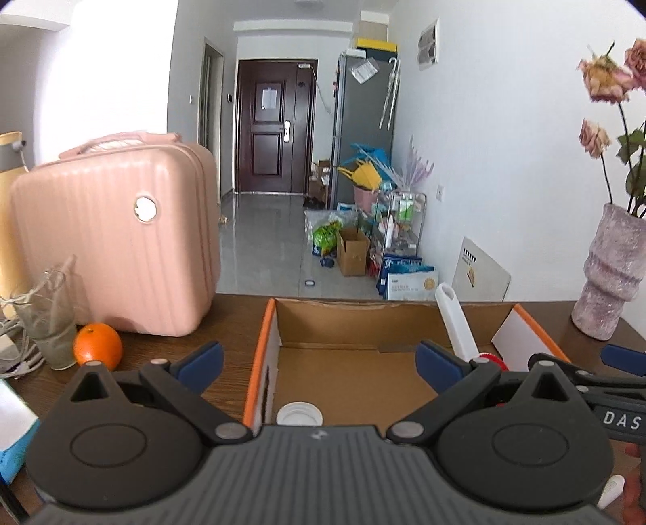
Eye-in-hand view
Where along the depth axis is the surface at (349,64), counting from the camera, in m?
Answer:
Its depth is about 2.317 meters.
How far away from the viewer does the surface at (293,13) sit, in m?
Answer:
2.954 meters or so.
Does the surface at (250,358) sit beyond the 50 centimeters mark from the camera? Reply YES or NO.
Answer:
NO
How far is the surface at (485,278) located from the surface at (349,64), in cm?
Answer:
Best guess: 229.6 centimeters.
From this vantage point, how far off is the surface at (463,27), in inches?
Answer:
Maybe 44.3 inches.
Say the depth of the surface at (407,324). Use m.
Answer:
0.359 meters from the camera.
